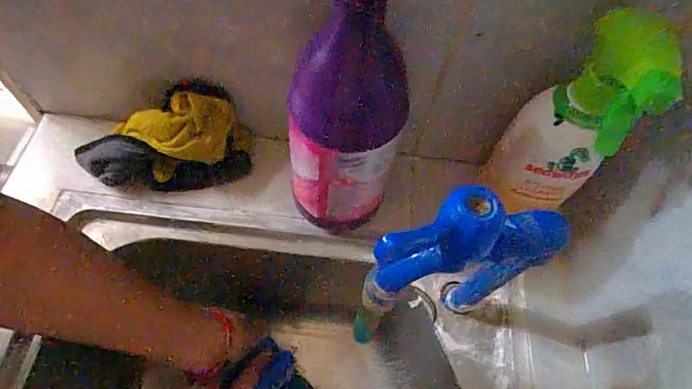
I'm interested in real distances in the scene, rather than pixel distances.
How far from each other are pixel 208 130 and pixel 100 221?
5.56 inches

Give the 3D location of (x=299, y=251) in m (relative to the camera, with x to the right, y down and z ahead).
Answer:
(-0.046, 0.057, 0.429)

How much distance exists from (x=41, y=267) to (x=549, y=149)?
15.42 inches

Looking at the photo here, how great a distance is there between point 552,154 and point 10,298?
411 mm

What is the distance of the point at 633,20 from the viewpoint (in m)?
0.237

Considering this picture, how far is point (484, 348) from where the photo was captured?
389 millimetres

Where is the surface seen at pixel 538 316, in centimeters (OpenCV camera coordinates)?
(17.7, 11.3, 39.7)

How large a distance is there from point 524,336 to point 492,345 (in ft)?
0.099

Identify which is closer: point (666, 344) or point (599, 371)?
point (666, 344)

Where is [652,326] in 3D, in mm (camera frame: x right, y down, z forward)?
(215, 92, 303)

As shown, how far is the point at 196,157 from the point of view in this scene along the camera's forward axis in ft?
1.316

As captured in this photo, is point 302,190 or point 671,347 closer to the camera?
point 671,347

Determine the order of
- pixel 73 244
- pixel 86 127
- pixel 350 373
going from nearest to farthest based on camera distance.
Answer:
pixel 73 244 → pixel 86 127 → pixel 350 373

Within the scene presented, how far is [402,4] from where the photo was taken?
0.233 m

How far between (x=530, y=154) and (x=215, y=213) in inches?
11.39

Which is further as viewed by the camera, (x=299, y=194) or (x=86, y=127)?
(x=86, y=127)

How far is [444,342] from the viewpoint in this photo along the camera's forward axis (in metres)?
0.394

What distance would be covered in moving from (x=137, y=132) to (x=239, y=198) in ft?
0.359

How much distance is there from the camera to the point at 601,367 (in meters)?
0.350

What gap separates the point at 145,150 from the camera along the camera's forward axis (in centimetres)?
39.5

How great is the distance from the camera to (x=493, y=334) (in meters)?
0.395

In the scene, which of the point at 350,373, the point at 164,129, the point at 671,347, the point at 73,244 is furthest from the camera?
the point at 350,373

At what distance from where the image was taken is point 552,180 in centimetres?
33.6
